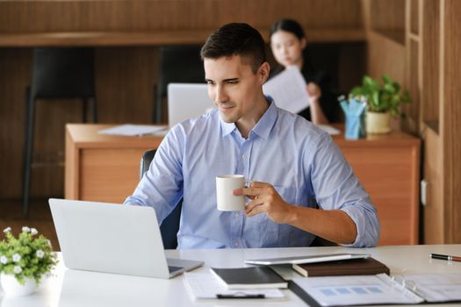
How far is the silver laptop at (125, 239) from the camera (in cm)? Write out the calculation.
Edges: (60, 248), (202, 262)
True span ≈ 32.9 cm
Apparent span = √((202 - 60)² + (262 - 248)²) = 143 px
Focal length ≈ 1300 px
Depth = focal length × true span / apparent span = 1300 × 32.9 / 143 = 299.1 cm
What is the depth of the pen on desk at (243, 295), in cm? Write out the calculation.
Edges: (215, 295), (265, 295)
True span ≈ 10.5 cm
Apparent span = 265 - 215 = 50 px
Depth = focal length × true span / apparent span = 1300 × 10.5 / 50 = 273.0 cm
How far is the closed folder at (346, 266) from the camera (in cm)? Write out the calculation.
Edges: (292, 268), (387, 266)
True span ≈ 21.7 cm
Apparent span = √((387 - 292)² + (268 - 266)²) = 95 px
Depth = focal length × true span / apparent span = 1300 × 21.7 / 95 = 296.9 cm
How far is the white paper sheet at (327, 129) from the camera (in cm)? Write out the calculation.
Edges: (319, 124), (339, 134)
True span ≈ 10.8 cm
Apparent span = √((339 - 319)² + (134 - 124)²) = 22 px
Depth = focal length × true span / apparent span = 1300 × 10.8 / 22 = 638.2 cm
